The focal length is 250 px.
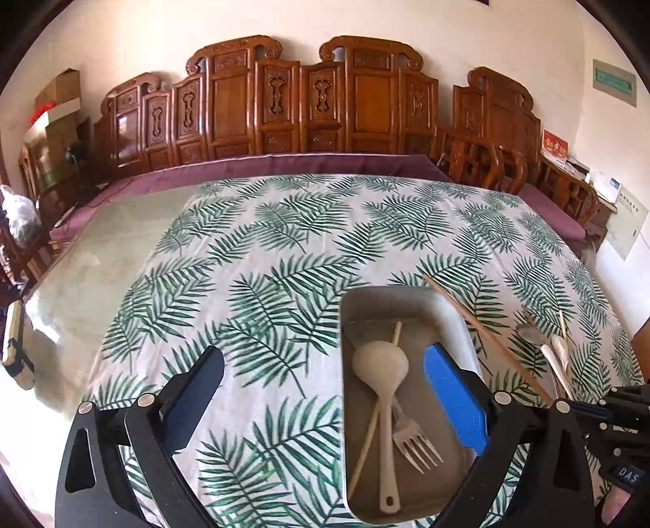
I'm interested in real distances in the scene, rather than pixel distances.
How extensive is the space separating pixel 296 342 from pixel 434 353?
0.175 meters

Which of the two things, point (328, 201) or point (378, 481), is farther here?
point (328, 201)

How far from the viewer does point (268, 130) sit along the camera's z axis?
1.034 metres

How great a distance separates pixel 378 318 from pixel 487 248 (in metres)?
0.276

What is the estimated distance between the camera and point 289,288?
1.011 ft

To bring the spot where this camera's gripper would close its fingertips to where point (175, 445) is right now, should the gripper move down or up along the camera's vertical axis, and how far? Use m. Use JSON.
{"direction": "down", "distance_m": 0.022}

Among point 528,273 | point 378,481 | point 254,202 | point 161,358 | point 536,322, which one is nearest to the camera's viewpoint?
point 378,481

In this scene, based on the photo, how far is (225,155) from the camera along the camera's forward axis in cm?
108.6

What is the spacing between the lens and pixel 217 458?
0.160m

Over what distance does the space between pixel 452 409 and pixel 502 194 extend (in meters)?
0.772

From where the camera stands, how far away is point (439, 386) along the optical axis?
0.304 ft

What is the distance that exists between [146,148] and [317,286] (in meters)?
1.431

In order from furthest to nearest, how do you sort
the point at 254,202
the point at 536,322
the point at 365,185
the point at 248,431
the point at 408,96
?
the point at 408,96 > the point at 365,185 > the point at 254,202 > the point at 536,322 > the point at 248,431

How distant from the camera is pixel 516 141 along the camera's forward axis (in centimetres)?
98.9

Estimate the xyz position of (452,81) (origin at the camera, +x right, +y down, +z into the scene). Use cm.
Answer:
(68.0, -104.0, 89.4)

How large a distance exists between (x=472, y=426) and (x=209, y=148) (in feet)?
4.531

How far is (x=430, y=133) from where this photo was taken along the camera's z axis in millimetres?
1031

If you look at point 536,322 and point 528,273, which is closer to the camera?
point 536,322

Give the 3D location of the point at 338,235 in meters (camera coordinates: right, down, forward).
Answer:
(0.021, -0.065, 0.393)

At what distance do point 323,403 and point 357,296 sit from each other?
0.107 metres

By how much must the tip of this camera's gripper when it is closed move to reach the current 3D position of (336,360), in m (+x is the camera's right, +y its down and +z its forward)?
(0.012, 0.049, 0.109)

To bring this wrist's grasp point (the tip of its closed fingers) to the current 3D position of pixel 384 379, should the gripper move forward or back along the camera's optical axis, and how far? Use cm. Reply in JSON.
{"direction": "forward", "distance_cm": 6.8}

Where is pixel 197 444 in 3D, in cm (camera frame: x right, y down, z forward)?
(-11.5, 15.2, 16.7)

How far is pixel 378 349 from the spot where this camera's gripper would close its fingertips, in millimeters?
106

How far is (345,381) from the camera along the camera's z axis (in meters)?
0.220

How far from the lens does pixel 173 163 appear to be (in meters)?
1.080

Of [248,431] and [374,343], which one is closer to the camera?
[248,431]
